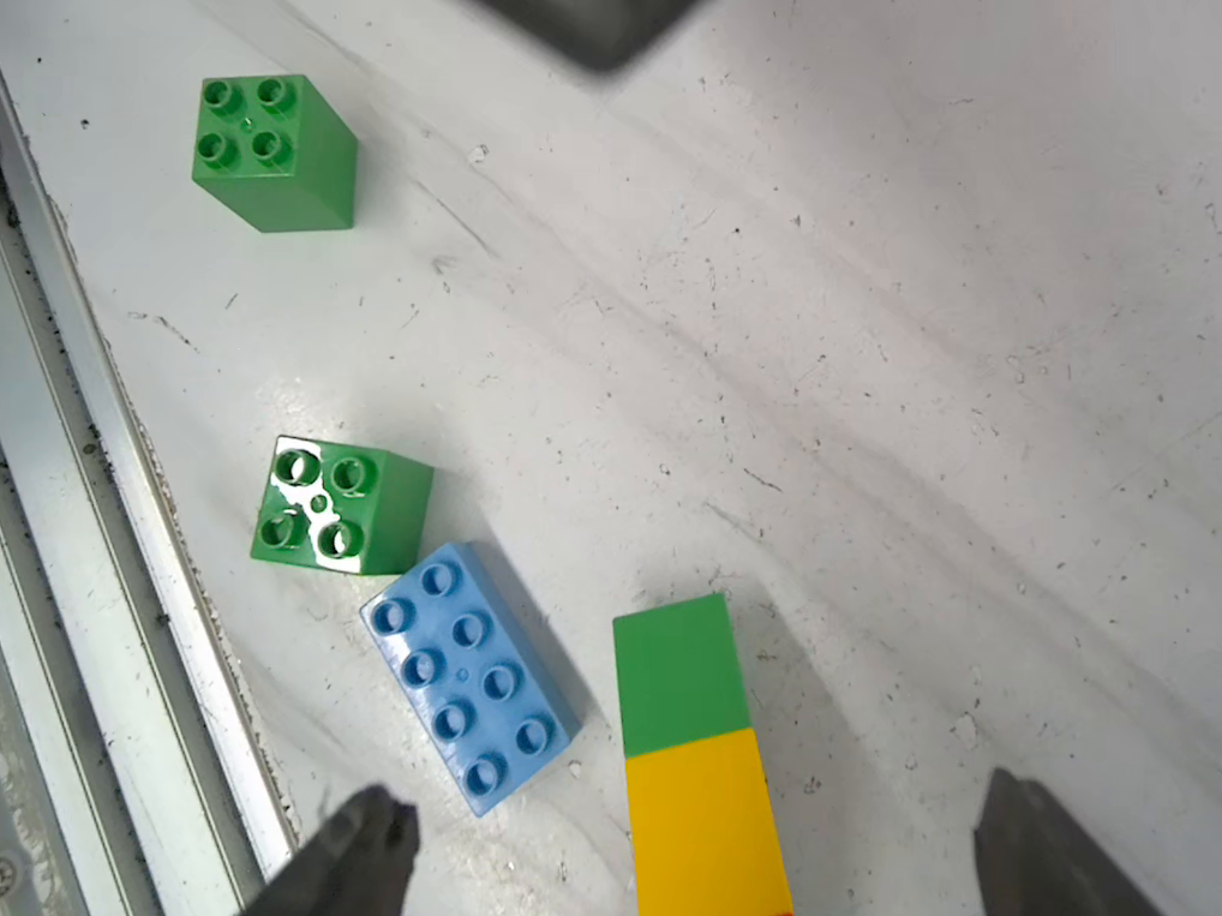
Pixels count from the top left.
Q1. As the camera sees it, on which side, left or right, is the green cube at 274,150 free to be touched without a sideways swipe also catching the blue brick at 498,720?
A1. left

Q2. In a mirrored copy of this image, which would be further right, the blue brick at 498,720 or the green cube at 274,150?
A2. the green cube

